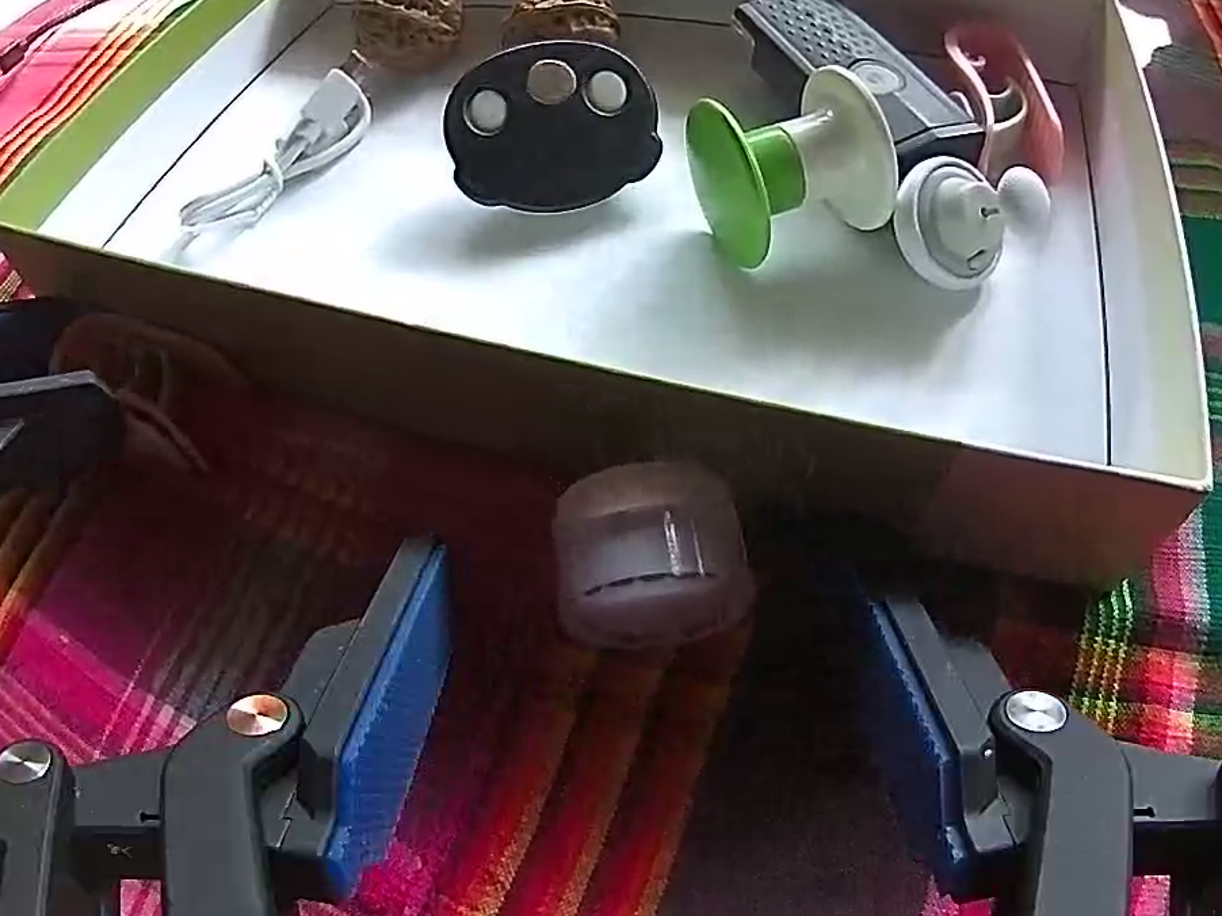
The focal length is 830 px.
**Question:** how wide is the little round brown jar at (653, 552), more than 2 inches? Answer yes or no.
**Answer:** No.

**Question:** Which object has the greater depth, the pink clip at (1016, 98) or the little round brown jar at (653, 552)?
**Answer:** The pink clip.

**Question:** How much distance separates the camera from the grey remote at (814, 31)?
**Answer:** 7.0 inches.

